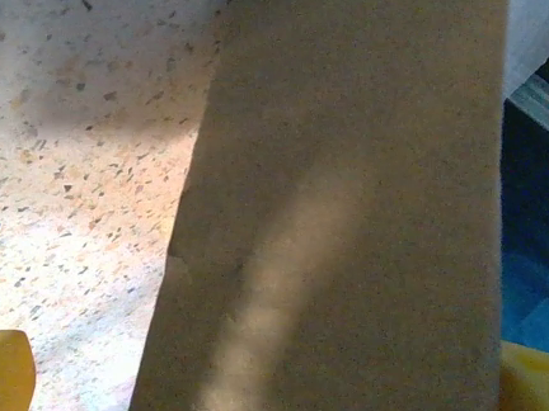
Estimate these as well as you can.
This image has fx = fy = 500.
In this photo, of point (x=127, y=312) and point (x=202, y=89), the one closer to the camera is point (x=202, y=89).
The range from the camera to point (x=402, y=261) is 7.6 centimeters.
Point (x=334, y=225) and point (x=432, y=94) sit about 2.7 centimeters from each other.
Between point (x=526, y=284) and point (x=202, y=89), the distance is 74.4 centimeters.
